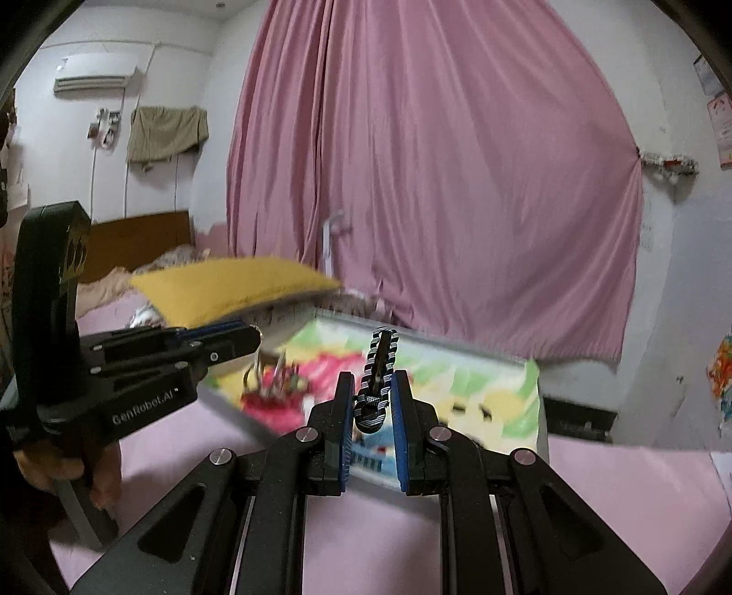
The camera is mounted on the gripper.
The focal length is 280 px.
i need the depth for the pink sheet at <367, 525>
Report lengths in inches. The pink sheet at <367, 525> sits about 6.3 inches away.
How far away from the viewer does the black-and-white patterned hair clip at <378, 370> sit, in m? It's roughly 0.131 meters from the lens.
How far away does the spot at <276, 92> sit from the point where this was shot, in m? Maybe 1.320 meters.
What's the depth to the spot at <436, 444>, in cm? Roughly 7.2 centimeters from the viewpoint.
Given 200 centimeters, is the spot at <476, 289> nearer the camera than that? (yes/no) yes
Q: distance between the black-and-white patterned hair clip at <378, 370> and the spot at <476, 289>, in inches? Somewhere around 47.0 inches.
